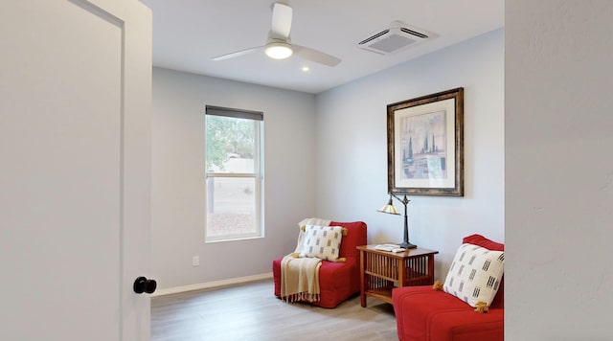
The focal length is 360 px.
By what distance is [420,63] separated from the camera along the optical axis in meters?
3.68

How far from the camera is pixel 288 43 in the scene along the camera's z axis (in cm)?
250

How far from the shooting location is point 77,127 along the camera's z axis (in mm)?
1072

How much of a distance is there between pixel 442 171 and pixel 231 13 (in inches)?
91.4

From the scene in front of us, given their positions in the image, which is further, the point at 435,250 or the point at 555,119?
the point at 435,250

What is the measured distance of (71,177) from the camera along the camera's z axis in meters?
1.05

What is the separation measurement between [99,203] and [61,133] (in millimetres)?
246

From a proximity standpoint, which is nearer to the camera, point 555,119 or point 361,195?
point 555,119

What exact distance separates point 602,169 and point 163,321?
3.43 m

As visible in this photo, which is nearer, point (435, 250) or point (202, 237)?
point (435, 250)

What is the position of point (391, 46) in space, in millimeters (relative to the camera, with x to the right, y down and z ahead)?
(760, -1113, 3240)

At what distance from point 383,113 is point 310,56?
1692 millimetres

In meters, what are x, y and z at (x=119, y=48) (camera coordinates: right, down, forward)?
(-0.64, -0.42, 1.24)

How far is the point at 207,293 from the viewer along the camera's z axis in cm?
404

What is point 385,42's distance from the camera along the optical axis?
10.3ft

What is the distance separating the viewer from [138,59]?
1317mm

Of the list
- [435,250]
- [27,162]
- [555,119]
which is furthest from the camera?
[435,250]

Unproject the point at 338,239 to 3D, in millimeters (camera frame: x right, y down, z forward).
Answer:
(351, 759, 3947)

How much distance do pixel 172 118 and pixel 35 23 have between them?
3288 mm

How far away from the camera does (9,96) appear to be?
0.88 metres

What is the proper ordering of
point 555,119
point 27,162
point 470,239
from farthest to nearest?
point 470,239, point 27,162, point 555,119

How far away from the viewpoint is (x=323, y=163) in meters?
5.07

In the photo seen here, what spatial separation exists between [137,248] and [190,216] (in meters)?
3.02
